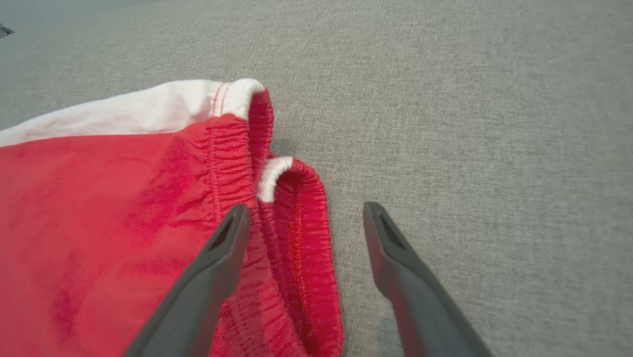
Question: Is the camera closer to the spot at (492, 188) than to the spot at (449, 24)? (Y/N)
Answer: Y

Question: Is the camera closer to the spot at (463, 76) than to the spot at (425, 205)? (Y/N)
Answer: N

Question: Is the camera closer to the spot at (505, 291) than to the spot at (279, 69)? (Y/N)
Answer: Y

